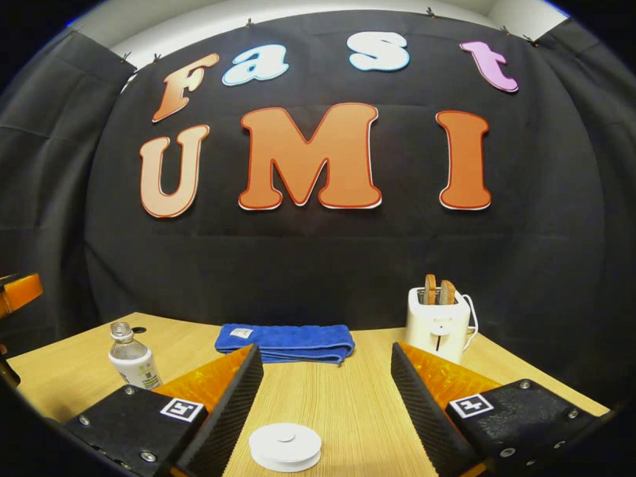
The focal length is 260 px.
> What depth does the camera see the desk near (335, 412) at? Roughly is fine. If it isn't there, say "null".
Roughly 32 cm
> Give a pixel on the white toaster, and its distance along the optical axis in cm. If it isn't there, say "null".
(437, 323), 41 cm
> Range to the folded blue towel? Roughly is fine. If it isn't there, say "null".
Roughly 57 cm
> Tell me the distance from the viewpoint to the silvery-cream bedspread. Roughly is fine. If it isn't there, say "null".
null
